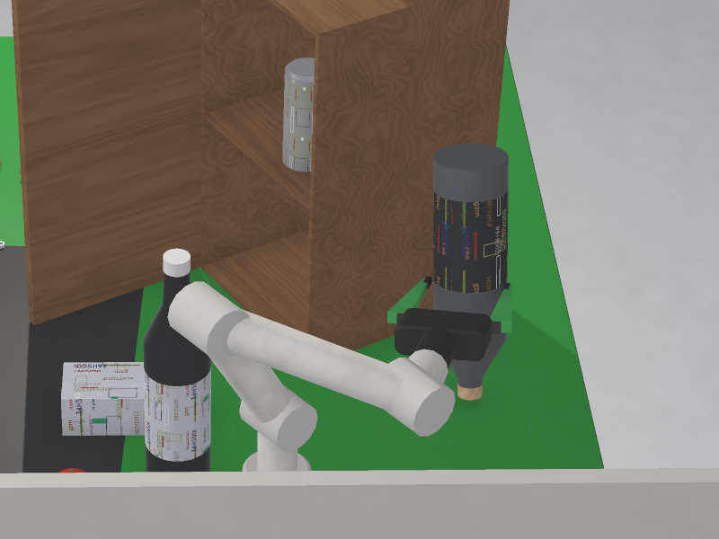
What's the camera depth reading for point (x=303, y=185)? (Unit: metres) The depth is 2.64 meters.
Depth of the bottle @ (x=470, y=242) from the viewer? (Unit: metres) Estimated at 2.56 meters.
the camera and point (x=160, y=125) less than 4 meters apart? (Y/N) Y
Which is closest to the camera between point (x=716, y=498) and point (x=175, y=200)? Point (x=716, y=498) is closest.
